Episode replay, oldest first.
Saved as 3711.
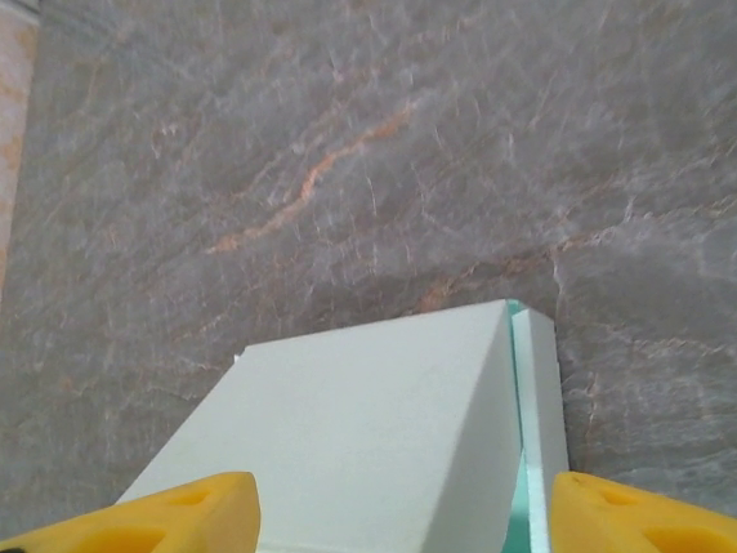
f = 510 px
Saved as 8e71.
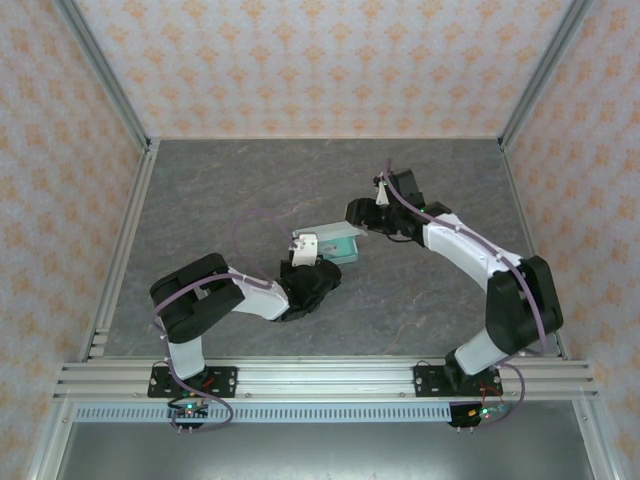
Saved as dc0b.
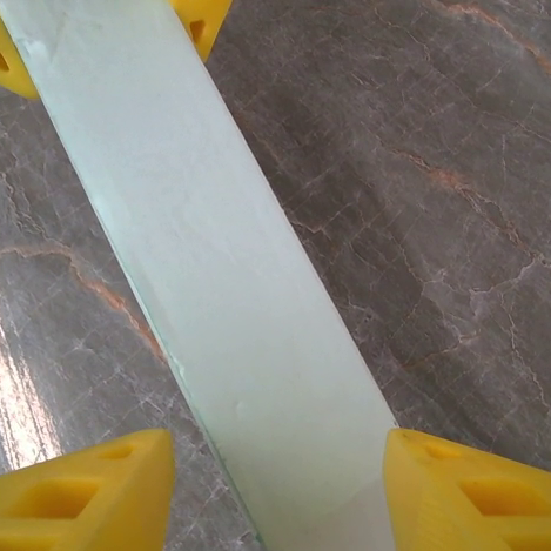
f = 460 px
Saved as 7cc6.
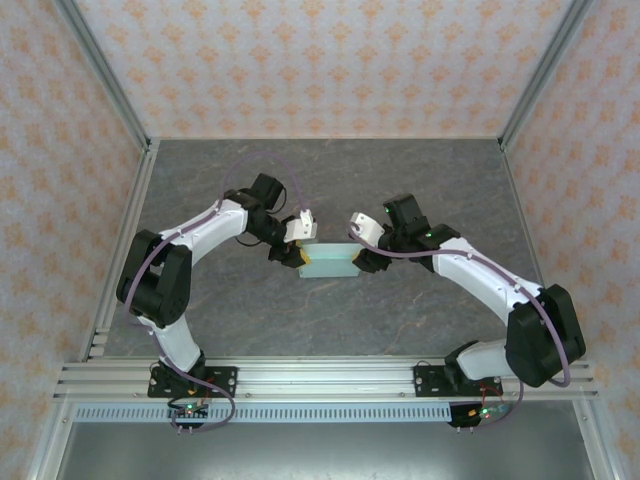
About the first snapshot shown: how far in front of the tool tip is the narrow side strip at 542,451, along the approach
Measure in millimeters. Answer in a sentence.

The approach-axis offset between the TCP and the narrow side strip at 542,451 is 65 mm.

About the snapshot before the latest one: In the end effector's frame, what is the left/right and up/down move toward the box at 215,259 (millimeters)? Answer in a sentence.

For a straight-on approach to the box at 215,259, shift the end effector 14 mm left and 31 mm up.

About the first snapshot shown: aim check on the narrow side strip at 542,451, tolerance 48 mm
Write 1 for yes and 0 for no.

0

